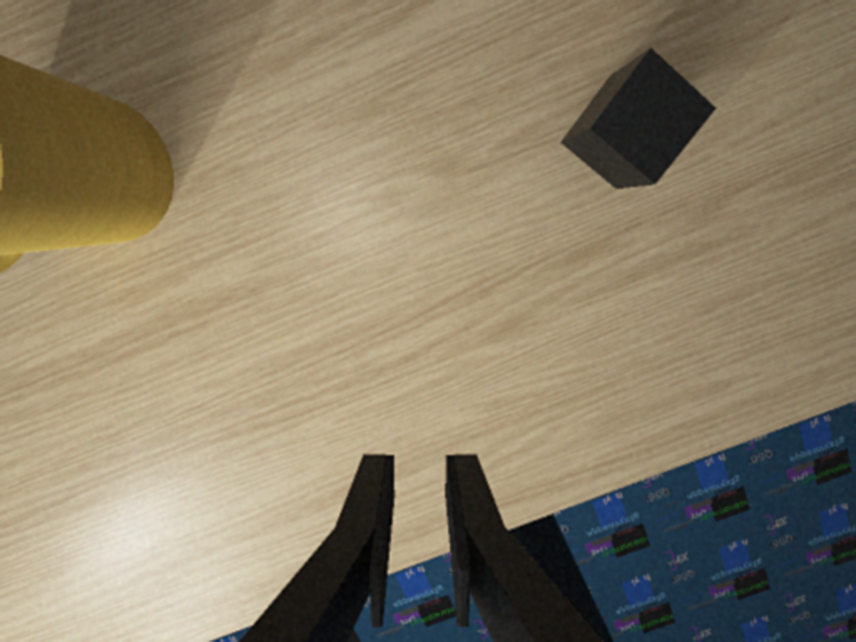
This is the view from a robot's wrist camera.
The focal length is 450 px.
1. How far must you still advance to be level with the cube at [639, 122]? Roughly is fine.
4 inches
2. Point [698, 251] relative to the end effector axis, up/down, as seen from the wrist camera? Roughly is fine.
2 inches up
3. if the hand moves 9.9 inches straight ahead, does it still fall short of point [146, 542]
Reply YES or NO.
NO
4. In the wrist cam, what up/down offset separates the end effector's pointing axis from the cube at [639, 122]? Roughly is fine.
4 inches up
